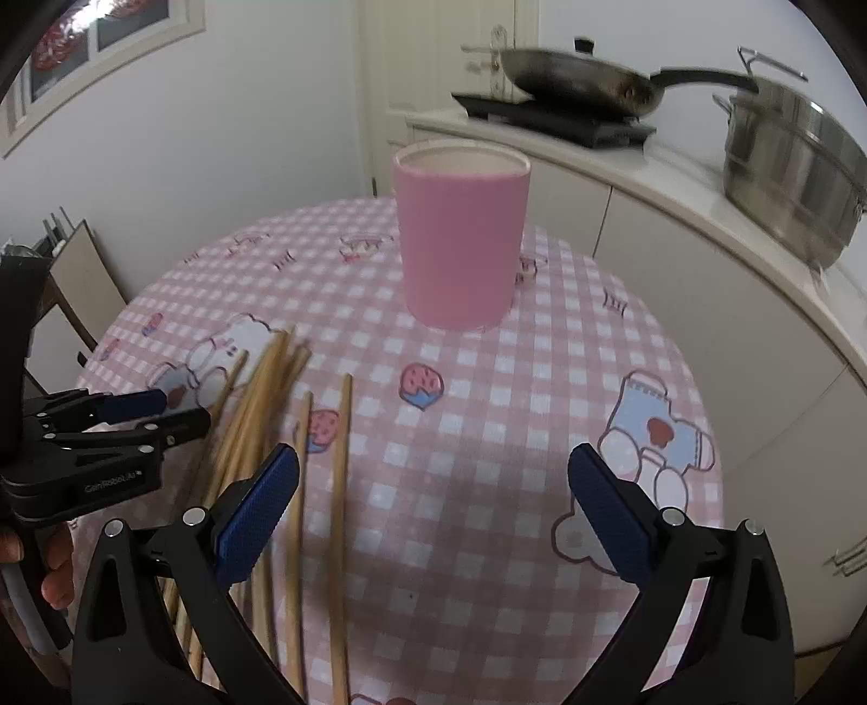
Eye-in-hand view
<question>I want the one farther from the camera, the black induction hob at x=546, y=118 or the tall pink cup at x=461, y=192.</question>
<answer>The black induction hob</answer>
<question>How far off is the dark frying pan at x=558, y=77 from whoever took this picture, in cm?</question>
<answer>30.3 cm</answer>
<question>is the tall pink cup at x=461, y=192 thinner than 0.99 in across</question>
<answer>No</answer>
